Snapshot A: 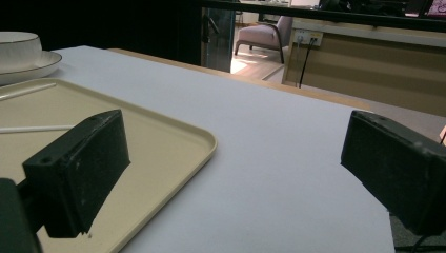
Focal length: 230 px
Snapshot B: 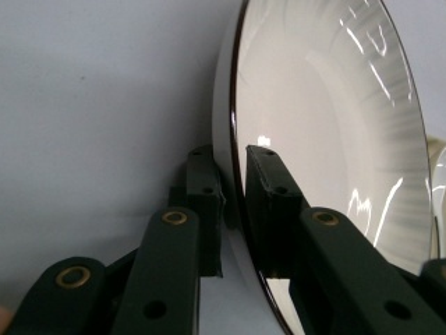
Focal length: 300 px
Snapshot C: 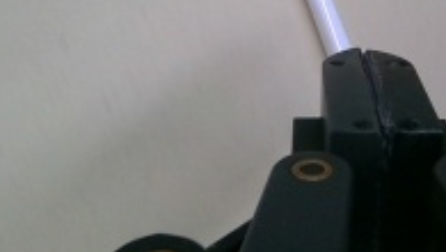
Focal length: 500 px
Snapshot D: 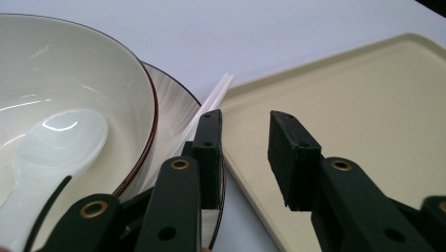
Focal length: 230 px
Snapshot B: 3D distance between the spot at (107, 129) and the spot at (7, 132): 1.0 in.
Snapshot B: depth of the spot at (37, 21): 3.1 in.
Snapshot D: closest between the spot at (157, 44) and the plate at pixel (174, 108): The plate at pixel (174, 108).
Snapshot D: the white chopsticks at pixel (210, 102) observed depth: 7.2 in.
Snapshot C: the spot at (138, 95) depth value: 4.9 in.
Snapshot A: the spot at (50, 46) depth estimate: 38.4 in.
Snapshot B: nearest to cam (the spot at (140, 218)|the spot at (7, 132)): The spot at (7, 132).
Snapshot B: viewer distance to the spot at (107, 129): 3.5 in.
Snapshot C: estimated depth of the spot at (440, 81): 5.6 in.
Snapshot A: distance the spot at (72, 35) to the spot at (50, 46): 4.3 in.
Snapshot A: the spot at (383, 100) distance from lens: 53.6 in.
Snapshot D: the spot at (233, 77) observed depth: 8.6 in.
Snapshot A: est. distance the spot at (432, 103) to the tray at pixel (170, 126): 61.6 in.
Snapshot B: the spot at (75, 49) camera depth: 3.3 in.
